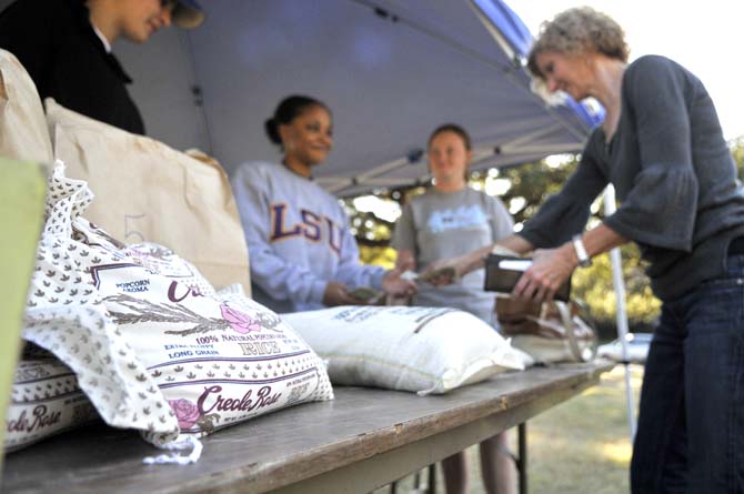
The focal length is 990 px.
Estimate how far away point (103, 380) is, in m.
1.849
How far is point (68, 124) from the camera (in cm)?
245.0
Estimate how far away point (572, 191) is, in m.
3.375
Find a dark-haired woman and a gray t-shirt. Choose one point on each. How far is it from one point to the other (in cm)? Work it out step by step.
Dark-haired woman: pixel (301, 220), depth ≈ 353.1 cm
Gray t-shirt: pixel (451, 240), depth ≈ 409.9 cm
Gap in the image plane ≈ 58.6 cm
Depth gap = 409.9 - 353.1 = 56.8 cm
Straight-line distance = sqrt(gap in the image plane^2 + depth gap^2) = sqrt(58.6^2 + 56.8^2) = 81.6 cm
